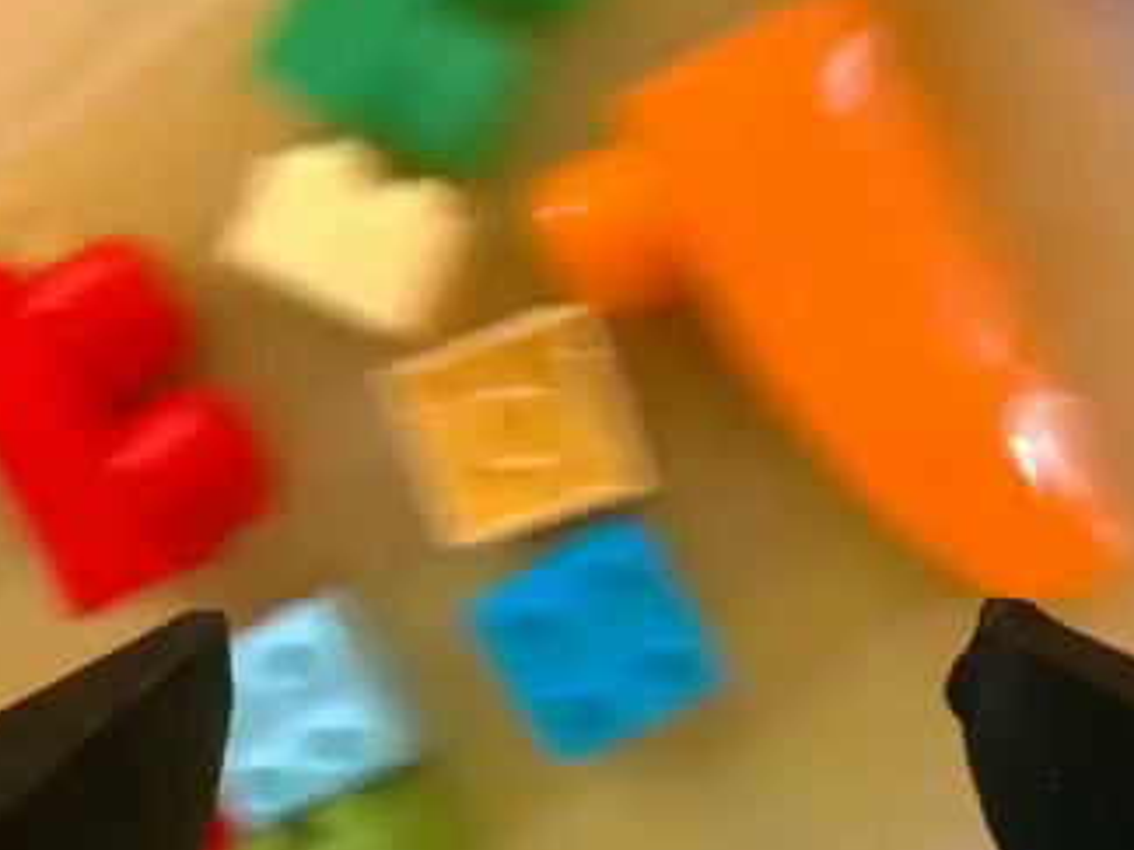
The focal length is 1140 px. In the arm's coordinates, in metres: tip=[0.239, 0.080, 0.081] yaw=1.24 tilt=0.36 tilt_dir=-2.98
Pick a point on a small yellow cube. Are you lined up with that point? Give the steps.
Small yellow cube: pixel (512, 425)
Where the gripper would land: (632, 557)
Offset right in the picture ≈ -0.019 m
Offset up in the picture ≈ 0.021 m
Picture right, in the arm's axes = (cos(yaw), sin(yaw)) = (cos(1.24), sin(1.24)) = (0.325, 0.946)
Picture up, in the arm's axes = (-sin(yaw), cos(yaw)) = (-0.946, 0.325)
Move = offset right × picture right + offset up × picture up = -0.019 × (0.325, 0.946) + 0.021 × (-0.946, 0.325) = (-0.026, -0.011) m
Target = tip + move = (0.239, 0.080) + (-0.026, -0.011) = (0.213, 0.069) m
Distance to move = √((-0.026)² + (-0.011)²) = 0.028 m
Lined up (within 0.02 m)? 0.028 ≥ 0.02, so no
